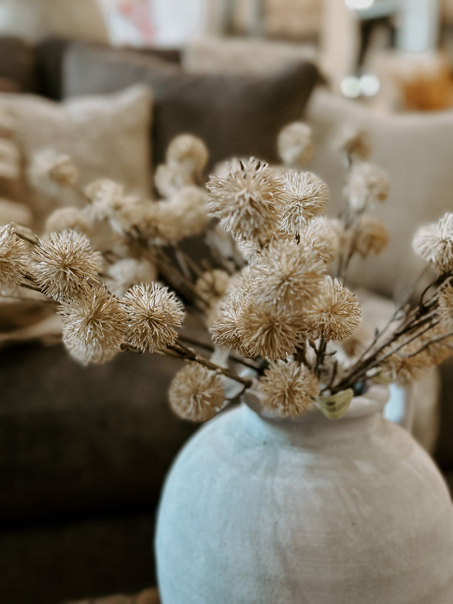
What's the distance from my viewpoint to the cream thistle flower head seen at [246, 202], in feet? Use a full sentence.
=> The cream thistle flower head seen at [246, 202] appears at a camera distance of 1.8 ft.
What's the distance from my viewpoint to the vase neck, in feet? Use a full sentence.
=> The vase neck appears at a camera distance of 2.4 ft.
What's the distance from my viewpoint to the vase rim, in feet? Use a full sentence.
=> The vase rim appears at a camera distance of 2.4 ft.
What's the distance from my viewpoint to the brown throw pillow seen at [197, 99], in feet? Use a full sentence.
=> The brown throw pillow seen at [197, 99] appears at a camera distance of 5.9 ft.
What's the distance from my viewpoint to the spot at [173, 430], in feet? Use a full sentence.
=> The spot at [173, 430] appears at a camera distance of 4.5 ft.
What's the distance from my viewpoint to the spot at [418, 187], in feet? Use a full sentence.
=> The spot at [418, 187] appears at a camera distance of 5.4 ft.
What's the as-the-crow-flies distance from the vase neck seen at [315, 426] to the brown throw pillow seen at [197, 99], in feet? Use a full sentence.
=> The vector from the vase neck seen at [315, 426] to the brown throw pillow seen at [197, 99] has a length of 3.9 ft.
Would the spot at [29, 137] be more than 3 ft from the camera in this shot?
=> Yes
